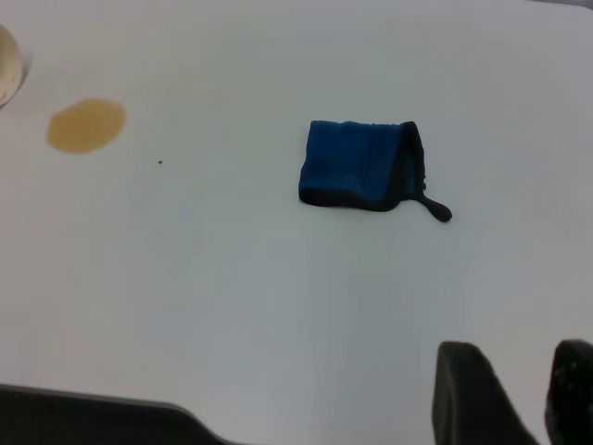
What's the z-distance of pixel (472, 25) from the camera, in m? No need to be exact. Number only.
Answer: 0.72
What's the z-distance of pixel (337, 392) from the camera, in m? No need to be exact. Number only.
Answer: 0.46
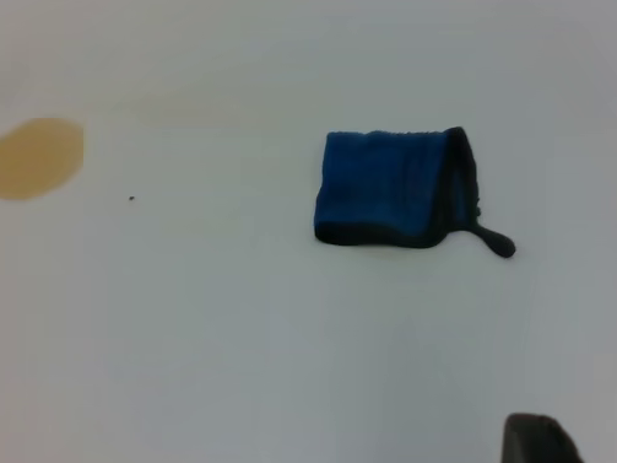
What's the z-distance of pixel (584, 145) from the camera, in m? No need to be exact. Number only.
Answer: 0.47
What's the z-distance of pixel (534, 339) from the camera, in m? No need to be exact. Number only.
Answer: 0.39
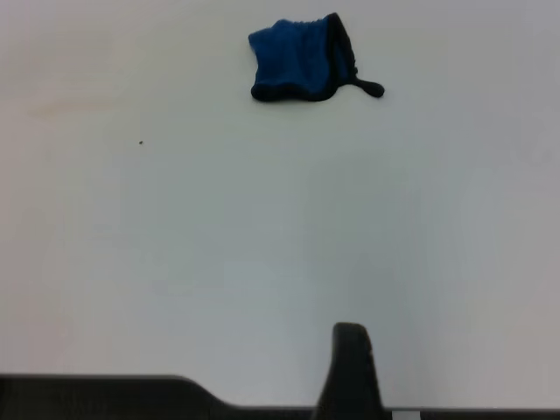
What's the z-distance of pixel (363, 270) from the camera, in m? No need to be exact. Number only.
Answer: 0.49
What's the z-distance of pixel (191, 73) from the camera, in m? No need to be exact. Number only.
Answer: 0.62
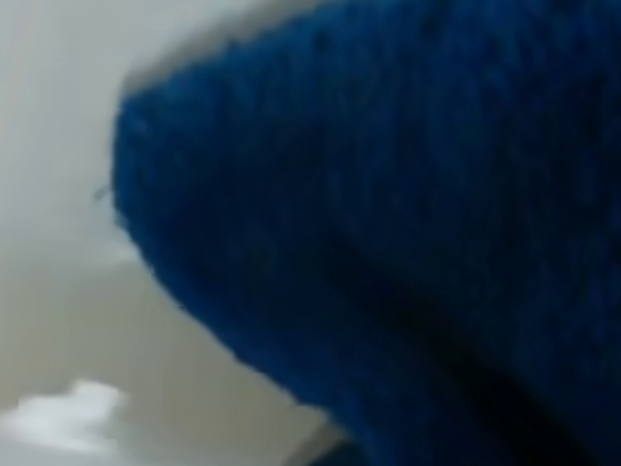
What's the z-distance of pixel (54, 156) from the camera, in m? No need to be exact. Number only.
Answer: 0.12
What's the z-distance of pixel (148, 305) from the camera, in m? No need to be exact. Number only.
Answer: 0.13
